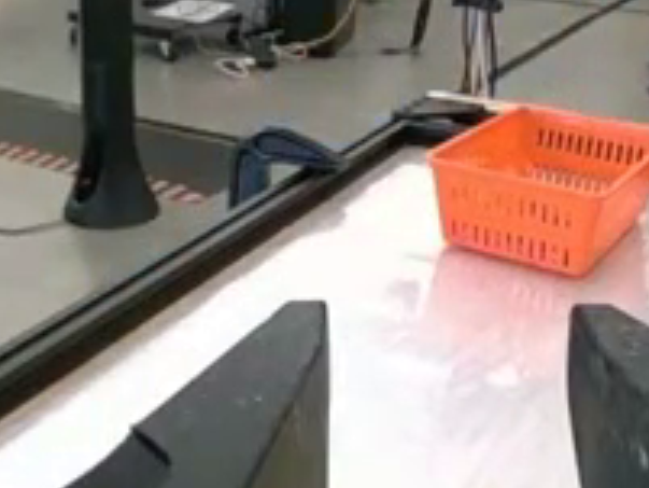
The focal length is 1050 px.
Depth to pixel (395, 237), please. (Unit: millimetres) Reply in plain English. The range from the camera to pixel (395, 237) is 645 millimetres.
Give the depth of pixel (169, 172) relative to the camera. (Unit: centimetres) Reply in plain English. The distance from the camera to pixel (169, 172) is 343.9 centimetres.
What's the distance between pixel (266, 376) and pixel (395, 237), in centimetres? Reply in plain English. Straight-line distance, pixel (266, 376) to pixel (395, 237): 56.1 centimetres.
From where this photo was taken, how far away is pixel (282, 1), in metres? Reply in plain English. The z-distance from the camera to pixel (282, 1) is 5.216 metres.
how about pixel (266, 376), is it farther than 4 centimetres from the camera Yes
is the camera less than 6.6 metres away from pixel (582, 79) Yes
